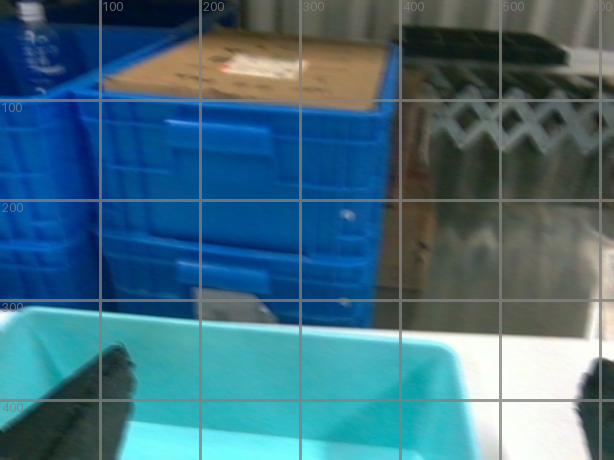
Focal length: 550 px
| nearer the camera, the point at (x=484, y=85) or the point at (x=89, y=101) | point at (x=89, y=101) |
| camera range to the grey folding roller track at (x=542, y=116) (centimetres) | 142.5 |
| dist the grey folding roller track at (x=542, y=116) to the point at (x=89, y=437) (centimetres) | 152.7 |
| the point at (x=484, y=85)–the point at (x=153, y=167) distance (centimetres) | 111.1 |
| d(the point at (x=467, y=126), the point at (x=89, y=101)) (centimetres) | 114.0 |
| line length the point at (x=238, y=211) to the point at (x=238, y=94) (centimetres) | 11.9 |
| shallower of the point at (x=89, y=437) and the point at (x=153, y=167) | point at (x=89, y=437) |
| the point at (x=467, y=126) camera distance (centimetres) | 147.1 |
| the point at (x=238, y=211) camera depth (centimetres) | 57.6 |
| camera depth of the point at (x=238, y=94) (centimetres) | 55.2 |
